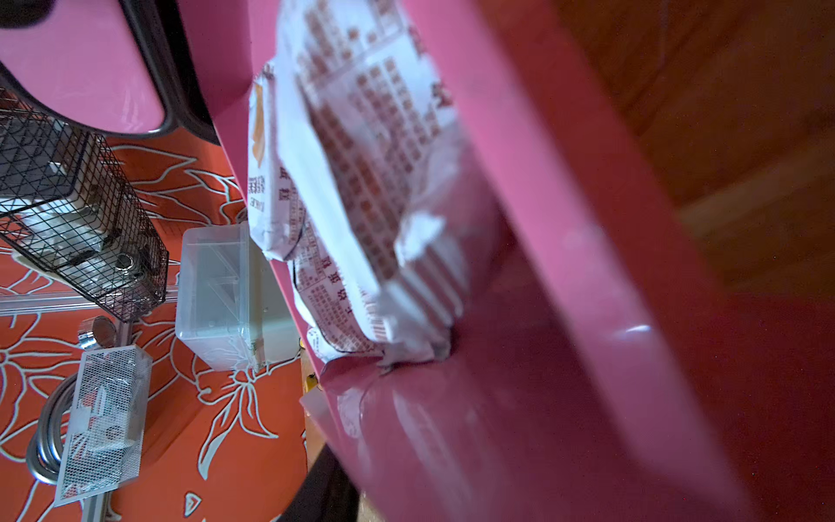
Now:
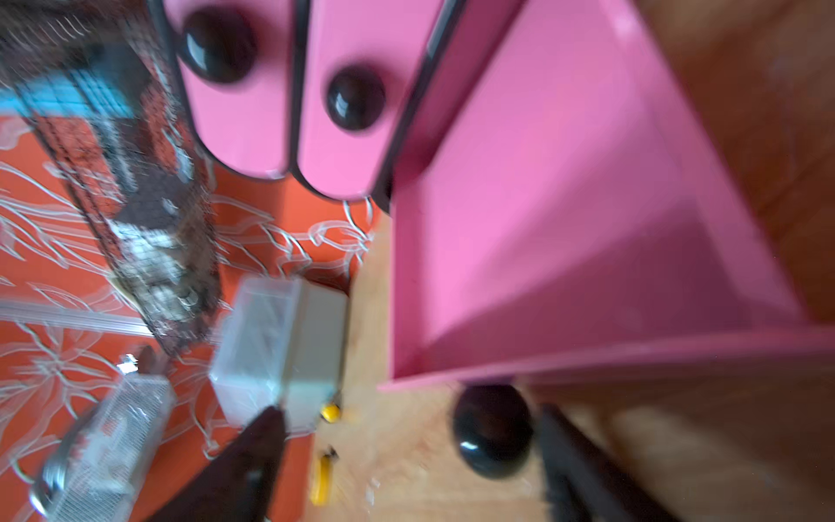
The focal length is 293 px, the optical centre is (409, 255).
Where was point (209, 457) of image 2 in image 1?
[203, 400]
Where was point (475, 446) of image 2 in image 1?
moved
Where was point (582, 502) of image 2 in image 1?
on the gripper
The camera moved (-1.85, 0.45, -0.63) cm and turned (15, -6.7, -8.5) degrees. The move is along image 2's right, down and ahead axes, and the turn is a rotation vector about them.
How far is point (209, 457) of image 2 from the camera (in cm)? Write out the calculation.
Match in image 1: (203, 400)
Lens distortion: small, but non-square pixels can throw off triangulation
Depth ~ 71.1 cm
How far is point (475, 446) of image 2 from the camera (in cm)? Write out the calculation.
Match in image 1: it moved, so can't triangulate
Depth ~ 9.7 cm
